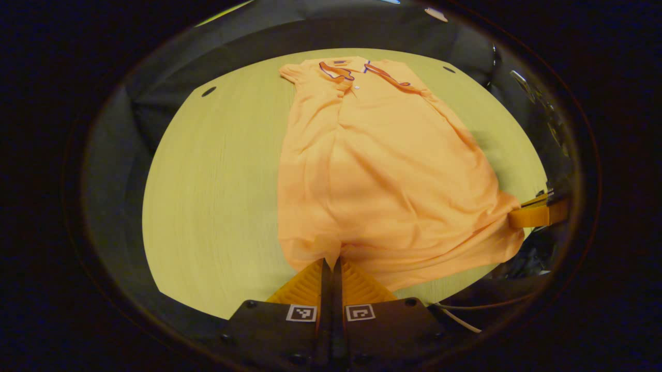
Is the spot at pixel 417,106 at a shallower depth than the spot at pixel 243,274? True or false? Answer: False
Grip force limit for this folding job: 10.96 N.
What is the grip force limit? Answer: The grip force limit is 10.96 N.
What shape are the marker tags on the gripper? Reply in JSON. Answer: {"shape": "square"}
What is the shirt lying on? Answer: a table
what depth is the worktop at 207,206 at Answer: Around 17.9cm
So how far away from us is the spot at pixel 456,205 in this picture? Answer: Around 16.9cm
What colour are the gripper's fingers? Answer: yellow-orange
